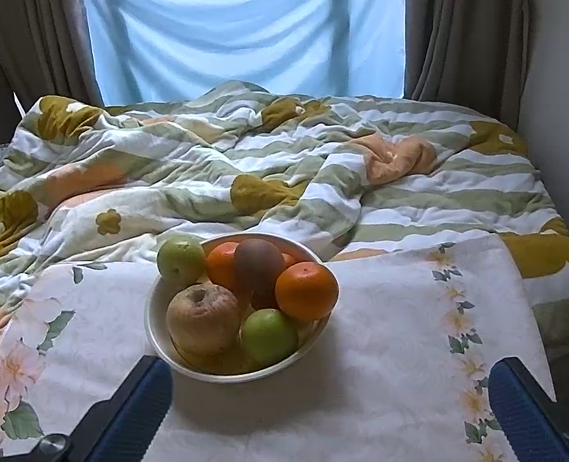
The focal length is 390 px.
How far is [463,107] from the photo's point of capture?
1.26 metres

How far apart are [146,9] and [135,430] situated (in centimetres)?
169.4

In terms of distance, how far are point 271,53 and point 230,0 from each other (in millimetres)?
281

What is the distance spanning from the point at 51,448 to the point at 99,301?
434 millimetres

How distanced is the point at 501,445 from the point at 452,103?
1.28m

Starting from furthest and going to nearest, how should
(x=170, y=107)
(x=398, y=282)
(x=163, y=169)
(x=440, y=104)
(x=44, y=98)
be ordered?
(x=170, y=107), (x=440, y=104), (x=44, y=98), (x=163, y=169), (x=398, y=282)

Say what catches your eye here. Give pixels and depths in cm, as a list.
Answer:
- rumpled striped quilt [200,174]: 95.9 cm

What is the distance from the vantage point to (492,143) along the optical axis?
1.01 meters

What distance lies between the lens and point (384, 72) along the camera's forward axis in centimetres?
148.8

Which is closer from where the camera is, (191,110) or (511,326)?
(511,326)

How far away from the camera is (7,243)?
34.90 inches

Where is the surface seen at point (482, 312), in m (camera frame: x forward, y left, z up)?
(0.387, -0.217, -0.089)

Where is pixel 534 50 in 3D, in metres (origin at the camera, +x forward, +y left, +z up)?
(1.029, -0.829, 0.638)

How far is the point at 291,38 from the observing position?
4.684ft

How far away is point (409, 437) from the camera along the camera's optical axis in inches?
11.58

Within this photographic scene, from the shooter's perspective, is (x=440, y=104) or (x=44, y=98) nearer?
(x=44, y=98)

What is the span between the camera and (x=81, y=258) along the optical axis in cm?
80.4

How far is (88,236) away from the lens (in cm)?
82.6
